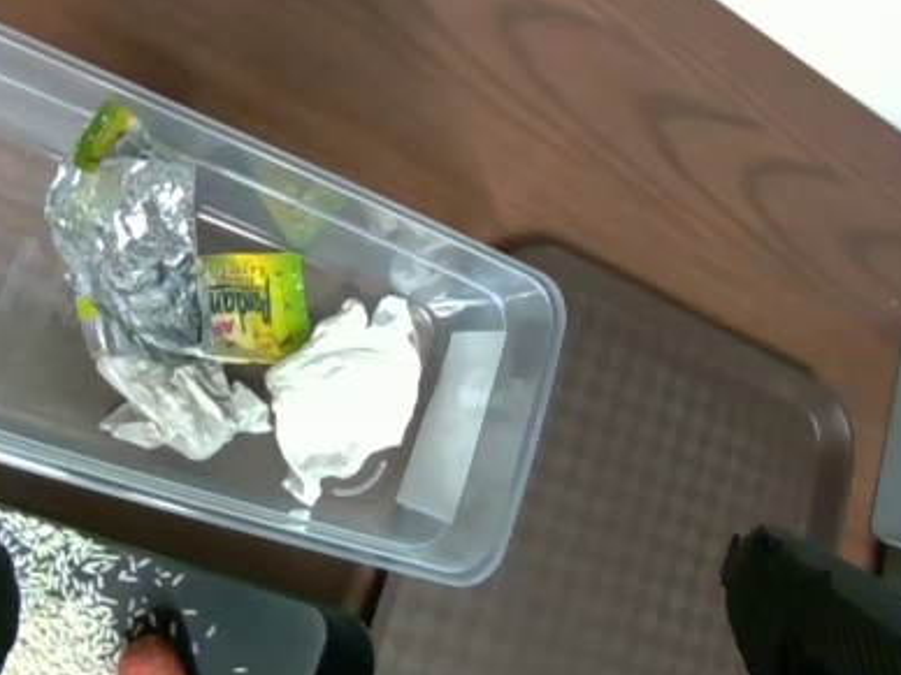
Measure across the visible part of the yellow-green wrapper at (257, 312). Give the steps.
Physical size ~ 5.4 cm
Edges: (251, 252), (263, 362)
Size in the image = sqrt((263 - 251)**2 + (362 - 252)**2) = 111 px
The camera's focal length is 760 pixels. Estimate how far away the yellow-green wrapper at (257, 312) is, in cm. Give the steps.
Depth = focal length * physical size / size in the image = 760 * 5.4 / 111 = 37.0 cm
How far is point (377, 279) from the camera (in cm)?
38.7
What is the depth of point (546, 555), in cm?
42.0
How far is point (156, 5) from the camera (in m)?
0.371
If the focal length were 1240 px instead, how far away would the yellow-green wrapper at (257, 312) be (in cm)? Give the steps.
Depth = focal length * physical size / size in the image = 1240 * 5.4 / 111 = 60.3 cm
